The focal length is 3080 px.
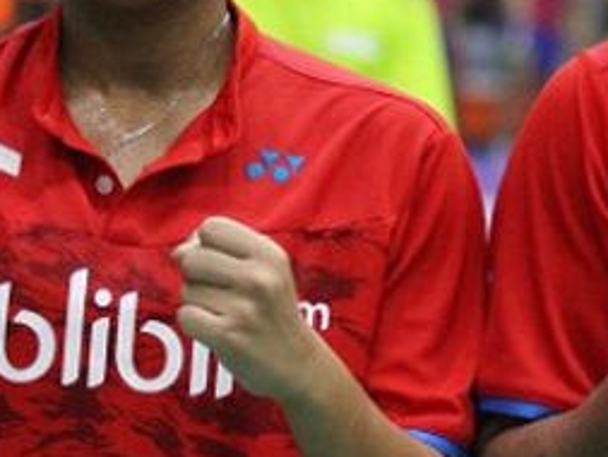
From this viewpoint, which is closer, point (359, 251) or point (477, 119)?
point (359, 251)

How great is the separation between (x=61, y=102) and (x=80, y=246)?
0.16m

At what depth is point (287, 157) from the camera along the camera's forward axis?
2.70m

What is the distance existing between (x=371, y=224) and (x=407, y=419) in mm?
171

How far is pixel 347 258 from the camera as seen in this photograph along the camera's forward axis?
105 inches

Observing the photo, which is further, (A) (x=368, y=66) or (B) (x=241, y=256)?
(A) (x=368, y=66)

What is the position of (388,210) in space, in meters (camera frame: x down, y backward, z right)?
(-0.02, -2.68, 0.07)

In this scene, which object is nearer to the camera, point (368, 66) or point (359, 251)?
point (359, 251)

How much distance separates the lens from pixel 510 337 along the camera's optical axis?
2.70 m

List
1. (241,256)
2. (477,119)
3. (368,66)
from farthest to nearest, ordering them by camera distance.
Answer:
(477,119) → (368,66) → (241,256)

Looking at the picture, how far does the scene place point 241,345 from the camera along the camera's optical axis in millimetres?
2383

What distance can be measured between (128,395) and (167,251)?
0.13 m

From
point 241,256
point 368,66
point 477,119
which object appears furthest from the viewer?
point 477,119

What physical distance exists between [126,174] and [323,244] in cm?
19

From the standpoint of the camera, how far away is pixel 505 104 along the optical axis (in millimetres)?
16011

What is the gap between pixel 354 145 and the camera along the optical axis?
2.70 m

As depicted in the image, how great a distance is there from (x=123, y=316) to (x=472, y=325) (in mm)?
317

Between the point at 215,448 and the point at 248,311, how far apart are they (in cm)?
27

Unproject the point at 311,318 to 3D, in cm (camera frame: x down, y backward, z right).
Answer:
(8, -263, 1)

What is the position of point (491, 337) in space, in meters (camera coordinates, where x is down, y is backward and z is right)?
(0.10, -2.72, 0.17)

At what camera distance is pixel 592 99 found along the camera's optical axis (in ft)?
8.83

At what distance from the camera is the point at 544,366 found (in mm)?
2682

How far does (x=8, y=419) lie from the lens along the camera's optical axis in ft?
8.67
